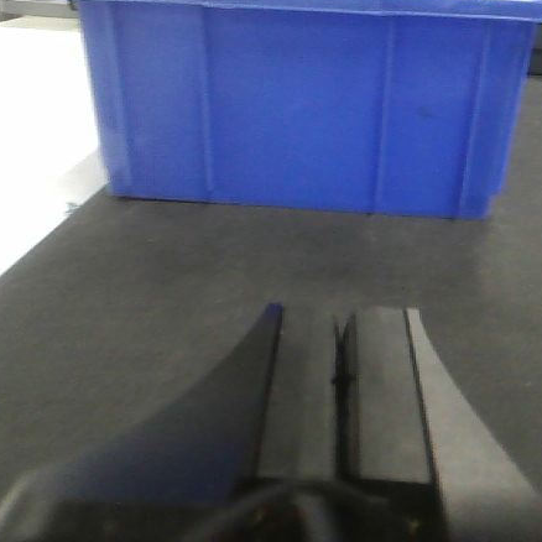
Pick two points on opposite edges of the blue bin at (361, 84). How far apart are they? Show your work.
True size ≈ 32.4 cm
Edge pixels: (87, 67), (521, 95)
Size in pixels = √((521 − 87)² + (95 − 67)²) = 435 px
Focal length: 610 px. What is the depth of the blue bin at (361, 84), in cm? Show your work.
Distance = focal length × true size ÷ size in pixels = 610 × 32.4 ÷ 435 = 45.4 cm
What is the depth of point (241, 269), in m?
0.411
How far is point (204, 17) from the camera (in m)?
0.446
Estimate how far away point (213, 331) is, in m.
0.348
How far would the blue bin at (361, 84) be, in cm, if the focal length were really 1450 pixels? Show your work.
Distance = focal length × true size ÷ size in pixels = 1450 × 32.4 ÷ 435 = 108.0 cm
